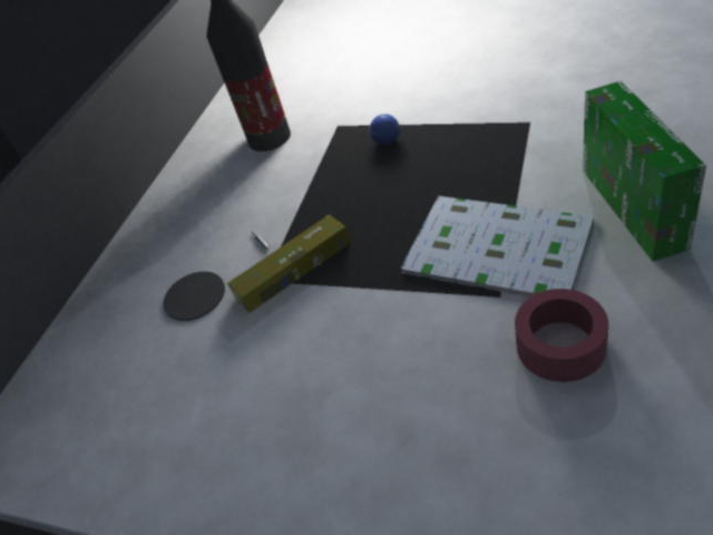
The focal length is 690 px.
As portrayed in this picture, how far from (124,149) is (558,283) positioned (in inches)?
31.64

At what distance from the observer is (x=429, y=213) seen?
109.4 centimetres

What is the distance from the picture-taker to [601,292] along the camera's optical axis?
3.045 ft

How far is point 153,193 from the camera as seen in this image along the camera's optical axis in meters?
1.313

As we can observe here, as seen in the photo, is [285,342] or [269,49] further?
[269,49]

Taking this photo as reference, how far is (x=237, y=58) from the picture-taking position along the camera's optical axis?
1.191m

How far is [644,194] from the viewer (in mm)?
907

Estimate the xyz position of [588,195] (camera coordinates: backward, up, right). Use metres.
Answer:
(-1.061, 0.111, 0.358)

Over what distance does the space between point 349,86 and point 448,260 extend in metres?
0.577

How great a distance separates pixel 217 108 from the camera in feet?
4.869

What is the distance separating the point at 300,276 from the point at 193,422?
27.6 cm

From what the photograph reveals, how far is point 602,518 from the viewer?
723 millimetres

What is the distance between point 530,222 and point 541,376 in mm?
273

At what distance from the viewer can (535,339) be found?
0.840m

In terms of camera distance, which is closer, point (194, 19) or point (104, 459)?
point (104, 459)

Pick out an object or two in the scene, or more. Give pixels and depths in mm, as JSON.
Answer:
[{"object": "box", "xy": [289, 263], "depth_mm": 1041}, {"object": "book", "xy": [499, 246], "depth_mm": 1011}]

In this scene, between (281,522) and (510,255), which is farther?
(510,255)

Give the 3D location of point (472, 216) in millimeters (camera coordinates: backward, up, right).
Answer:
(-1067, 79, 181)
